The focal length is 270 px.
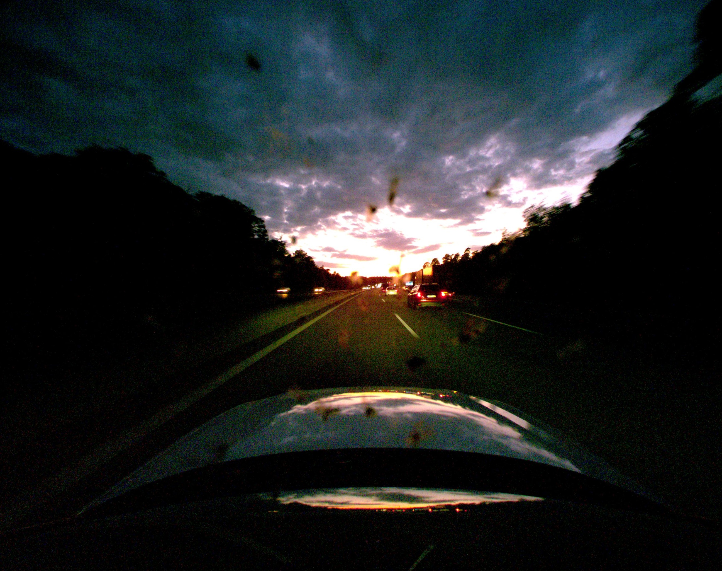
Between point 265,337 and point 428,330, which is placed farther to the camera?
point 428,330

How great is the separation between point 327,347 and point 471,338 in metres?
4.12

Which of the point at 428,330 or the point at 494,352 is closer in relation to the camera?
the point at 494,352

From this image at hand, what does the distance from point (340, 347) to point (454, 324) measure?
5.51m

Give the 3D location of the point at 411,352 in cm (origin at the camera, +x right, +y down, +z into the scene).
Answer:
(104, 155, 621)

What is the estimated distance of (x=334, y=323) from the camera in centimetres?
1124

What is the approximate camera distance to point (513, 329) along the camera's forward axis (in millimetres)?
9263

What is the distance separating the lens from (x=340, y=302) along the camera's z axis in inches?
1001

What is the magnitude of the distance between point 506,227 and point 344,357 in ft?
251

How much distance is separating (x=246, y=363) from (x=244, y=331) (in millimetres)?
2379

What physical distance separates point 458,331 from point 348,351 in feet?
14.1

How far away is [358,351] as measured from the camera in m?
6.39

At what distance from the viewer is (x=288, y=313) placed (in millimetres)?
11912

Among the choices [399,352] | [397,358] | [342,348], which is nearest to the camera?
[397,358]

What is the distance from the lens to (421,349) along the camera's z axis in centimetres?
652

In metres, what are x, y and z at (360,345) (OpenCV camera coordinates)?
(-0.15, 1.57, 6.97)

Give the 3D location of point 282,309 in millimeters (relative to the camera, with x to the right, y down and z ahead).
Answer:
(-3470, 1039, 11261)

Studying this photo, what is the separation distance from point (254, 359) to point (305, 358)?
1.08 meters

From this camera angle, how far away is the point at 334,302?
25995mm

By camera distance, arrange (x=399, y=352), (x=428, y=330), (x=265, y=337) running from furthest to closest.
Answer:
(x=428, y=330) → (x=265, y=337) → (x=399, y=352)

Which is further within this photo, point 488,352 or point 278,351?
point 278,351

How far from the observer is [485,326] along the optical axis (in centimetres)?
987

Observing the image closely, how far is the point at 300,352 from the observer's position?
637cm
